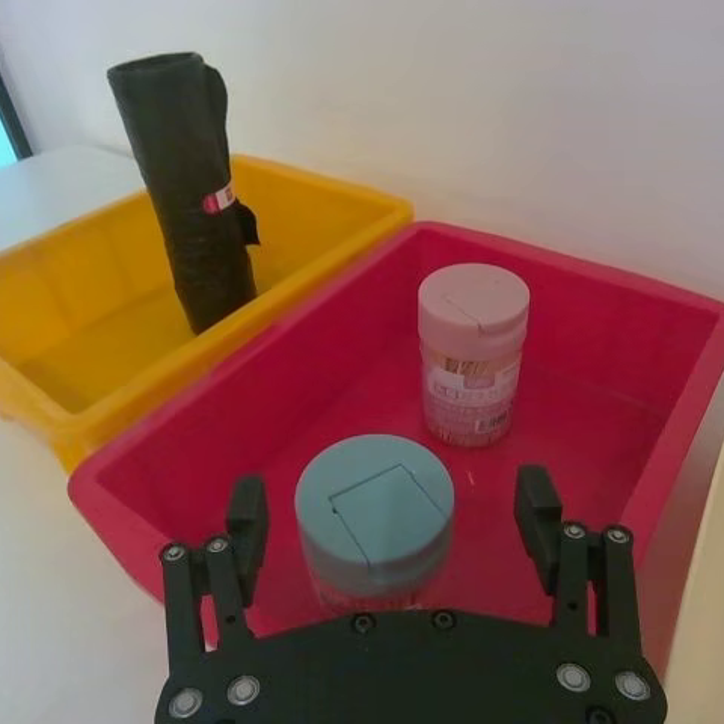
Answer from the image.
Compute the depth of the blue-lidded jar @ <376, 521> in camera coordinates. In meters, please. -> It's about 0.173 m away.
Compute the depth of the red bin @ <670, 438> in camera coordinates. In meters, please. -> It's about 0.210 m away.
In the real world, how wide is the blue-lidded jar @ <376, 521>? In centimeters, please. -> 4.6 cm wide.
